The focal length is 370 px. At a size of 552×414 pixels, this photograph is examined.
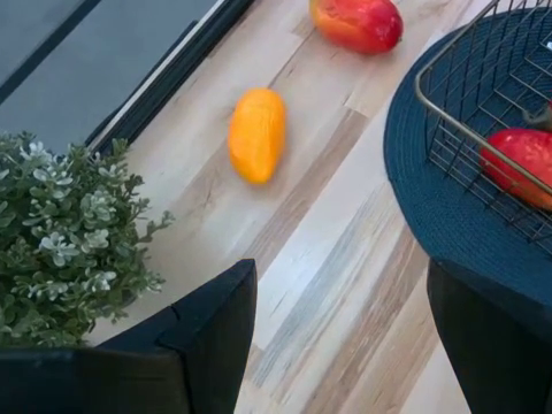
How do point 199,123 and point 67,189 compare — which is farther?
point 199,123

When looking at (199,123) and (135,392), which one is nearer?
(135,392)

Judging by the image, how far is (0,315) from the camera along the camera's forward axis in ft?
0.739

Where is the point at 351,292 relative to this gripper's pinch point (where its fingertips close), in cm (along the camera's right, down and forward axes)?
(5.6, 6.5, 25.5)

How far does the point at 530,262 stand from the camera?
338mm

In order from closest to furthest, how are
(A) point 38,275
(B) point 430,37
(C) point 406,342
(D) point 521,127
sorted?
(A) point 38,275 < (C) point 406,342 < (D) point 521,127 < (B) point 430,37

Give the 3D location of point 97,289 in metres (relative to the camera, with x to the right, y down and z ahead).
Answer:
(-0.114, 0.053, 0.247)

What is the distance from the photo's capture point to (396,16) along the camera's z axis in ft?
1.336

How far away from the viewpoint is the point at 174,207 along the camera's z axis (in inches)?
16.78

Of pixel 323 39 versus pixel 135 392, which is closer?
pixel 135 392

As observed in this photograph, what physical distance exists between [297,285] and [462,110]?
0.267m

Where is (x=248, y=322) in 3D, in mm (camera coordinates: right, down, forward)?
(-7, 30, 96)

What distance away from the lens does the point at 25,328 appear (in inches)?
9.08

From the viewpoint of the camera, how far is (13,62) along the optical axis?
1.770m

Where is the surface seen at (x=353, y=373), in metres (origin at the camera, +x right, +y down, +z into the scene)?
(0.073, 0.155, 0.340)

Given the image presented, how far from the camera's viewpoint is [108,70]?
164.9 centimetres

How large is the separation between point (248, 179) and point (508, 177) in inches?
9.81

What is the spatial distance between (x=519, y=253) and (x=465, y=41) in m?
0.260

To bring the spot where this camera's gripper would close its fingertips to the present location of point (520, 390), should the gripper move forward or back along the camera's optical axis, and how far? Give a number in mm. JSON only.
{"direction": "back", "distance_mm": 46}

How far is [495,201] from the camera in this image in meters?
0.362

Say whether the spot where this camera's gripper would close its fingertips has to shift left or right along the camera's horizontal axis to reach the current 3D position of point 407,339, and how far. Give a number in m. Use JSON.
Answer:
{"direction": "right", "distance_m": 0.105}

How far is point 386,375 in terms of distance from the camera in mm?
334

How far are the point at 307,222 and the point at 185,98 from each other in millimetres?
222

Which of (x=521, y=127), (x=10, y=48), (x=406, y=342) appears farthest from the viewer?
(x=10, y=48)

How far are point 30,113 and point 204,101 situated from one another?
1.535 meters

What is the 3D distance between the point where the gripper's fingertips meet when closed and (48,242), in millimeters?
193

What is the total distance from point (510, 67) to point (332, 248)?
0.295 meters
